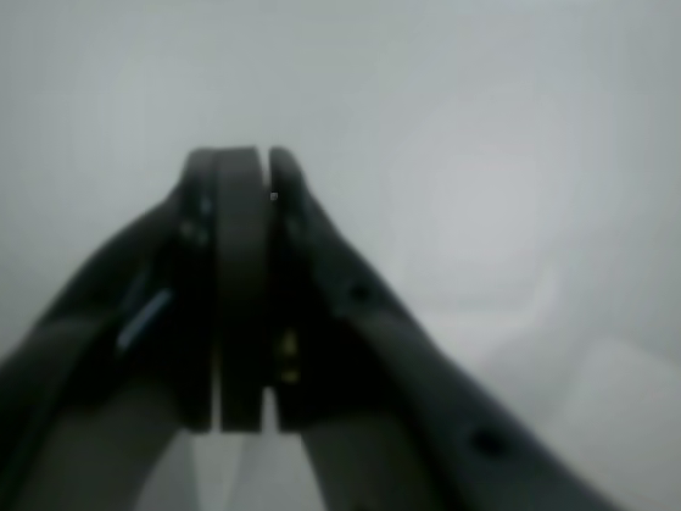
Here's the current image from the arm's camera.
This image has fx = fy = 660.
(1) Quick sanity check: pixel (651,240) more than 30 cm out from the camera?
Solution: no
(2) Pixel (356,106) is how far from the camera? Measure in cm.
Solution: 17.0
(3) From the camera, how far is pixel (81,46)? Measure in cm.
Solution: 16.8
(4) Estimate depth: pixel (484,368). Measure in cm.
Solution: 15.7
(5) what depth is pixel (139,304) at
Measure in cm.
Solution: 8.2
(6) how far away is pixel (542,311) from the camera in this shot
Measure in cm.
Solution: 16.2
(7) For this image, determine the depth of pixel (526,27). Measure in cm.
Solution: 17.8
